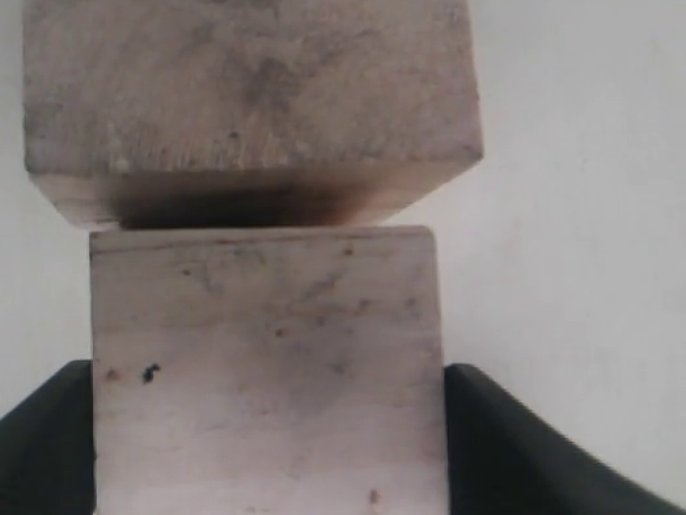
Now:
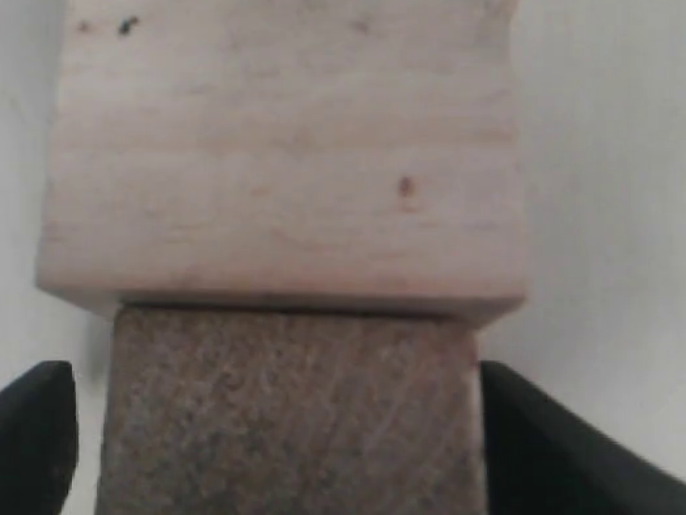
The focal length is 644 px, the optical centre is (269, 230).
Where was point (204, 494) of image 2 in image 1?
out of view
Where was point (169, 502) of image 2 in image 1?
out of view
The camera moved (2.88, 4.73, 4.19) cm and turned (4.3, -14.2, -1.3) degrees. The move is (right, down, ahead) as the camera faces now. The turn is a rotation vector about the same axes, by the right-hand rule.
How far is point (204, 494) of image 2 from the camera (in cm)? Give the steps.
Match in image 1: out of view, so can't triangulate
Depth by eye ≈ 7.1 cm
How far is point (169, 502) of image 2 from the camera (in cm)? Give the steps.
Match in image 1: out of view, so can't triangulate
Depth by eye ≈ 7.1 cm
